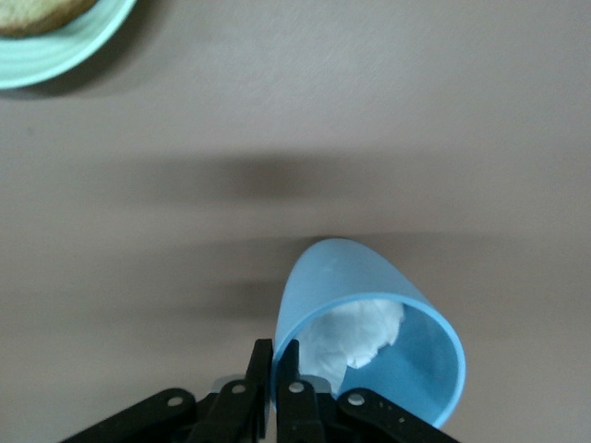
distance camera to pixel [333, 57] - 0.203 meters
depth at pixel [168, 365] - 0.264 meters
measured distance pixel [363, 185] to pixel [81, 79] - 0.176 meters
farther one between pixel [319, 322] and pixel [106, 332] - Pixel [106, 332]
straight-line distance pixel [174, 413] to pixel [106, 332] - 0.182 meters
measured depth of pixel [81, 79] - 0.202 meters
pixel [174, 413] camera distance - 0.104 meters
